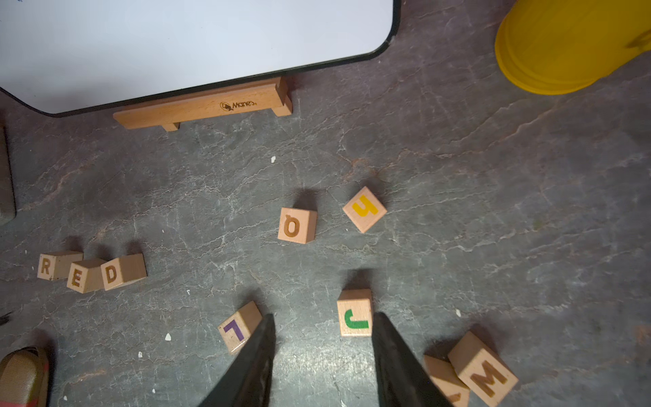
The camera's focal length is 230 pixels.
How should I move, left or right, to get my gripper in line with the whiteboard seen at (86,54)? Left, that's it.
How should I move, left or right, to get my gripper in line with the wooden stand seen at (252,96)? Left, that's it.
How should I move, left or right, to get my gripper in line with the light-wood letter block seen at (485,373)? Right, that's it.
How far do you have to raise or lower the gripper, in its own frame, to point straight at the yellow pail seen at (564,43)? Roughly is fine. The up/down offset of the yellow pail seen at (564,43) from the tool axis, in the end effector's frame, is 11 cm up.
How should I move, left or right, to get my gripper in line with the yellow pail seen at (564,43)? Right, that's it.
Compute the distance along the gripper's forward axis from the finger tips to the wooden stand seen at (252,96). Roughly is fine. 16 cm from the fingertips.
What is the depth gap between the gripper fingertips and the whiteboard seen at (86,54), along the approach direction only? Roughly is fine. About 18 cm.
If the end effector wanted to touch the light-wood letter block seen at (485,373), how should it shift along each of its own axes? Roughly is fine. The gripper should go 12 cm right, 10 cm down and 4 cm forward.
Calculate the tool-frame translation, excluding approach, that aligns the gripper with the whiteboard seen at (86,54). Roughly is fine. The alignment correction needed for the whiteboard seen at (86,54) in the end effector's frame is 22 cm left and 11 cm up.
